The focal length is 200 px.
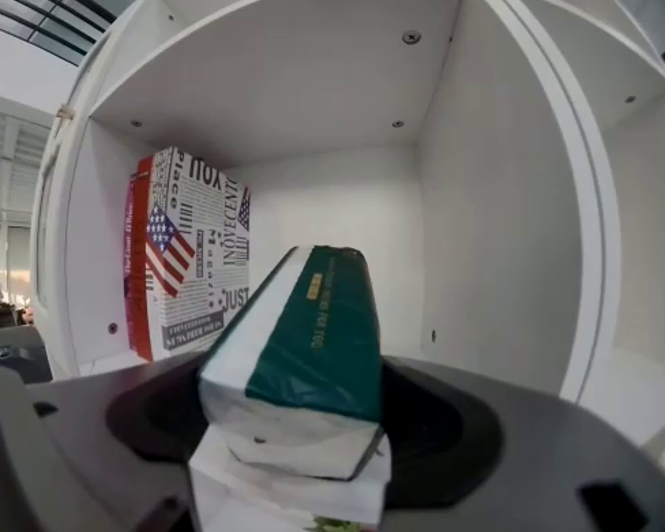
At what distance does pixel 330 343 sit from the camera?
0.317ft

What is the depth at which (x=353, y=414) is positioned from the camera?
7.0 cm

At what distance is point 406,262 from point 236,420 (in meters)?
0.278

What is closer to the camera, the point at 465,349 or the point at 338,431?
the point at 338,431

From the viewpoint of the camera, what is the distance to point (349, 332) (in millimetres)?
102

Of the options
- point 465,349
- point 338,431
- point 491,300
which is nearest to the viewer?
point 338,431

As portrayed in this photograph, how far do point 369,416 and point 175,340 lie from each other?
21.9 centimetres

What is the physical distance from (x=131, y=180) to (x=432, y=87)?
1.253 ft

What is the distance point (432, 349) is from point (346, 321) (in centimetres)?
19.6

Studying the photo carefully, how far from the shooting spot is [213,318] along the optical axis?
24.6 centimetres

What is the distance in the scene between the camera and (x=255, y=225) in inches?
13.15

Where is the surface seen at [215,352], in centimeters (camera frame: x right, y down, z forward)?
(-5.4, 4.2, 8.4)

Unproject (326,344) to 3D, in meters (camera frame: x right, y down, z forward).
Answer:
(-0.002, 0.038, 0.096)

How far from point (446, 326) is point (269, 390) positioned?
0.651ft

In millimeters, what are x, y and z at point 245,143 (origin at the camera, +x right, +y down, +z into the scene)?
(-126, -186, 264)

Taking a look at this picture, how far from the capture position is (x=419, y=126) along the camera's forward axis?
0.782ft

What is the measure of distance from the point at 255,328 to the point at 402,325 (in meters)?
0.256

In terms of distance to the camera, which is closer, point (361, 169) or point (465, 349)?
point (465, 349)

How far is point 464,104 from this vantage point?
0.130 metres

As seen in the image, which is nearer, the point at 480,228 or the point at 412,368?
the point at 412,368

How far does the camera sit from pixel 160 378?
2.32 inches

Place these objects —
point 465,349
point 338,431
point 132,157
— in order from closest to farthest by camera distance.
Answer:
point 338,431 → point 465,349 → point 132,157

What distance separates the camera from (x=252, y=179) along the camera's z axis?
0.331 meters
